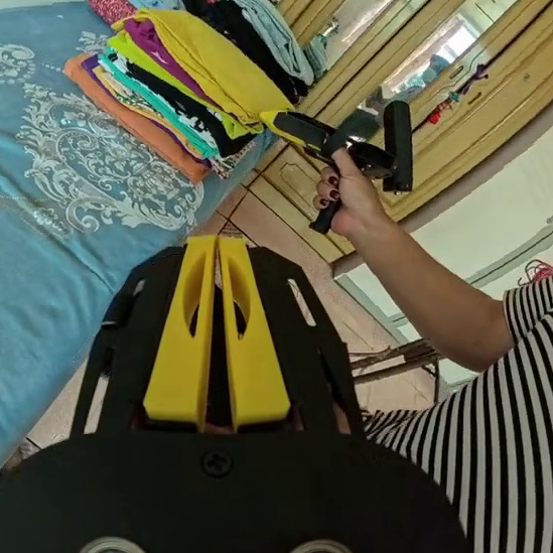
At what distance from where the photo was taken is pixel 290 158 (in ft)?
5.599

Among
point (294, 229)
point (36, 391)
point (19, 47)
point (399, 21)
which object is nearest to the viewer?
point (36, 391)

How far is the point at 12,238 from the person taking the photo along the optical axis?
35.7 centimetres

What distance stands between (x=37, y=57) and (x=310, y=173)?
5.149 ft

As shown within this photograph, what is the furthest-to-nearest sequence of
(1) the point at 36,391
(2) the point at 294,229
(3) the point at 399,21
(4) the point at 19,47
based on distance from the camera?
(2) the point at 294,229
(3) the point at 399,21
(4) the point at 19,47
(1) the point at 36,391

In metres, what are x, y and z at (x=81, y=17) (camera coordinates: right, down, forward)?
(-0.763, -1.094, 0.662)

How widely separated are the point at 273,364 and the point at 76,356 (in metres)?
0.485

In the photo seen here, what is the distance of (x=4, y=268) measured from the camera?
1.096 feet

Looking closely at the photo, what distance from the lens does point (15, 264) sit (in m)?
0.350

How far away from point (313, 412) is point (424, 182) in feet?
6.185

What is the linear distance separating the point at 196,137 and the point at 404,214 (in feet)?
5.242

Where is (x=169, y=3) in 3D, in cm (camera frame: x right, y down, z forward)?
(-36.2, -107.8, 72.7)

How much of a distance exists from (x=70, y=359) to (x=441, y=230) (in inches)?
76.93

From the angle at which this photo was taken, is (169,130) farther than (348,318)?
No

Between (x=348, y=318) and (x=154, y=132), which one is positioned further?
(x=348, y=318)

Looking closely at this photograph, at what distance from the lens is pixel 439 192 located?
64.50 inches

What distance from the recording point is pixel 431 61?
113.6 centimetres

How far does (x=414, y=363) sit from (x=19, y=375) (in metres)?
1.268

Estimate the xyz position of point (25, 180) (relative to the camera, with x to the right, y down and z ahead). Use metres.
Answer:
(-0.480, -0.181, 0.381)

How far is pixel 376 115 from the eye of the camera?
1.429 m

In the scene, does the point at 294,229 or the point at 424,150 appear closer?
the point at 424,150

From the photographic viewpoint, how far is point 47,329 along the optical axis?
36.1cm

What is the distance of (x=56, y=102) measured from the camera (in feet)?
1.561
